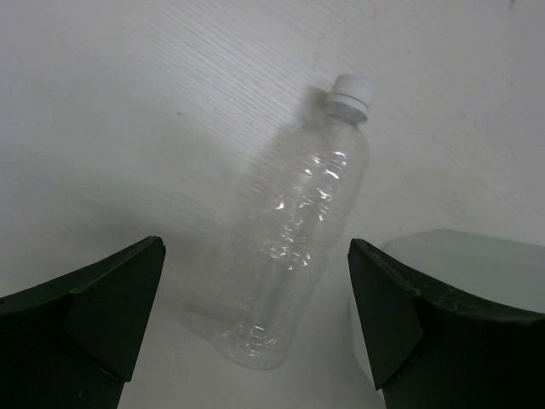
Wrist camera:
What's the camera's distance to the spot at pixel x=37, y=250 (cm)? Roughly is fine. Roughly 23 cm from the viewpoint.
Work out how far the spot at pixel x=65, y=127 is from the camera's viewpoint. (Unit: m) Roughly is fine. The camera is 0.22 m from the spot at pixel x=65, y=127.
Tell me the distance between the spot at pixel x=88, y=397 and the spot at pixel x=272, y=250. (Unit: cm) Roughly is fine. Just about 19 cm.
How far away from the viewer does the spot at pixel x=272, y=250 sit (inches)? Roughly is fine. The spot at pixel x=272, y=250 sits about 11 in away.
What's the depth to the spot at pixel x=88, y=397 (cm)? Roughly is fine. Maybe 9 cm.
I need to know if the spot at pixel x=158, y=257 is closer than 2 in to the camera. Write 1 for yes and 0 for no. 0
